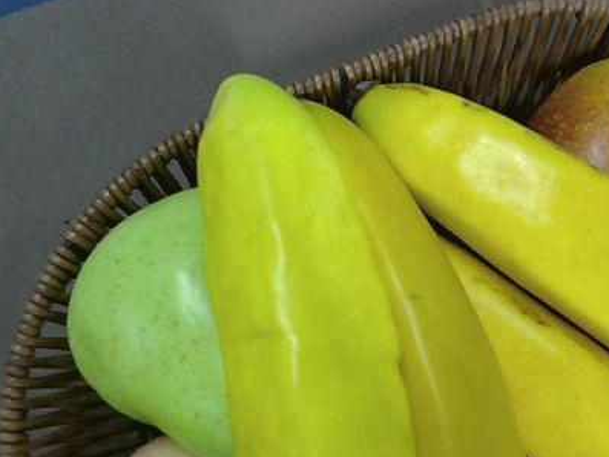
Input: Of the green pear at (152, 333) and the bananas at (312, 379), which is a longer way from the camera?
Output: green pear
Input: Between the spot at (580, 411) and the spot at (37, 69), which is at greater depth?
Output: spot at (37, 69)
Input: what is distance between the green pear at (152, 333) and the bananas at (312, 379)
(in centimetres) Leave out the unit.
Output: 5.7
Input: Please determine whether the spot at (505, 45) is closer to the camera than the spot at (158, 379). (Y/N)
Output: N
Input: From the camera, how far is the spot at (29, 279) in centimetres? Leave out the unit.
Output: 25.2
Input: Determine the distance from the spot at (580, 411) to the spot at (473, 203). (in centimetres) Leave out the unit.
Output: 6.3
